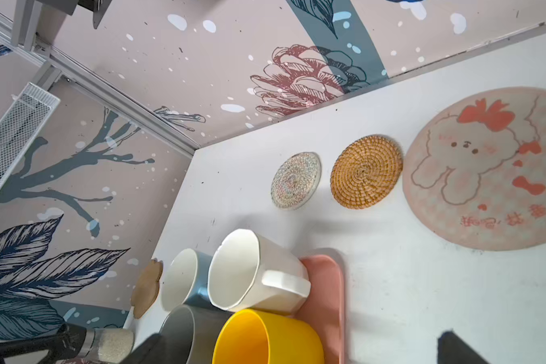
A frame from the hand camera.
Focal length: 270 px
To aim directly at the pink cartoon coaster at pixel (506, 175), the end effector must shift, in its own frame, down.
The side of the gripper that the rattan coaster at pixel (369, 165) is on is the right.
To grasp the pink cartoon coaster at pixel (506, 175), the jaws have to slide right.
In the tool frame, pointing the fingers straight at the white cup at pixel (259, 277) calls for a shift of 4.1 cm left and 10.8 cm down.
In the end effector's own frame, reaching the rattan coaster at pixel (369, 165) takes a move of 9.8 cm right, 5.5 cm down and 29.3 cm forward.
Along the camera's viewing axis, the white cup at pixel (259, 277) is 27.2 cm out.
